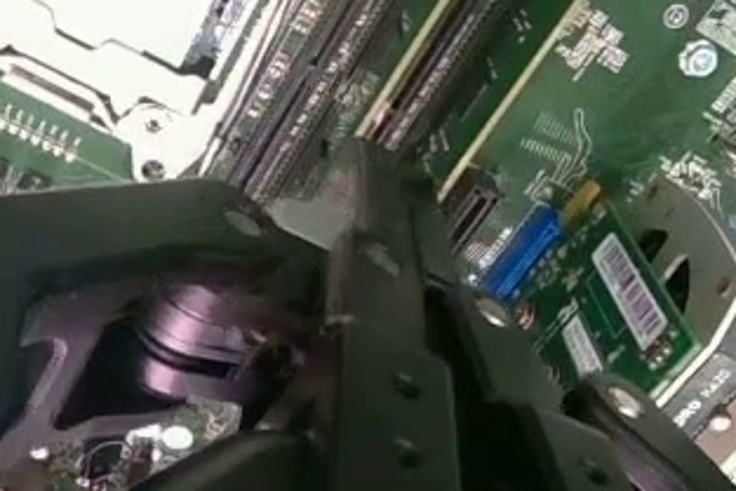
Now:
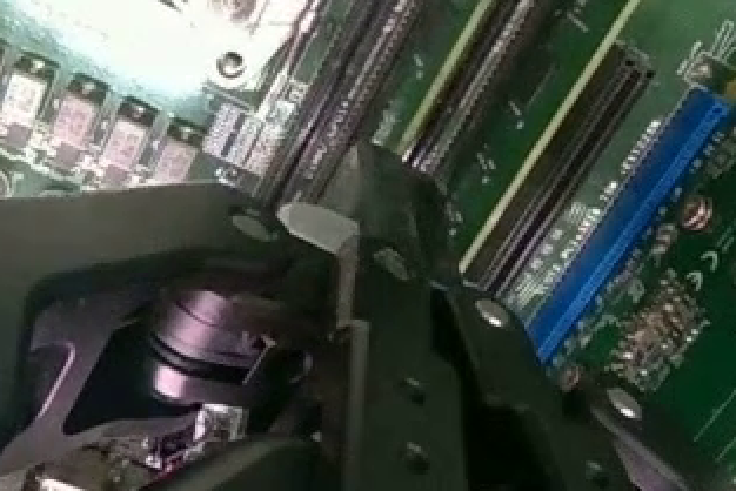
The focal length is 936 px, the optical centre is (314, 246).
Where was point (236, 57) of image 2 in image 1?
[158, 164]
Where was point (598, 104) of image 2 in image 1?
[455, 217]
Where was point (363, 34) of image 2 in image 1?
[264, 151]
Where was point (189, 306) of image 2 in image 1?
moved
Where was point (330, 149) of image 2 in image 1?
hidden
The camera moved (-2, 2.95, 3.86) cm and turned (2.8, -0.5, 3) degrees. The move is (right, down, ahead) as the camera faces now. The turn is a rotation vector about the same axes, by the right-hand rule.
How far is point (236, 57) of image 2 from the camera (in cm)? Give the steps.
In image 1: (158, 164)
Lens distortion: small
Corrected for the turn = (158, 164) rotated by (-2.8, 0.5, -3) degrees = (164, 218)
Shift in y = 218 - 57 = 161 px
Pixels from centre = 218 - 246 = -28 px
Depth = (focal length * move down - pixels from centre * move ahead) / shift = (936 * 2.95 - (-28) * 3.86) / 161 = (2761.2 - (-108.08)) / 161 = 2869.28 / 161 = 17.8 cm
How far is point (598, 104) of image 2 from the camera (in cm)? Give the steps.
In image 1: (455, 217)
Lens distortion: small
Corrected for the turn = (455, 217) rotated by (-2.8, 0.5, -3) degrees = (463, 255)
Shift in y = 255 - 104 = 151 px
Pixels from centre = 255 - 246 = 9 px
Depth = (focal length * move down - pixels from centre * move ahead) / shift = (936 * 2.95 - 9 * 3.86) / 151 = (2761.2 - 34.74) / 151 = 2726.46 / 151 = 18.1 cm
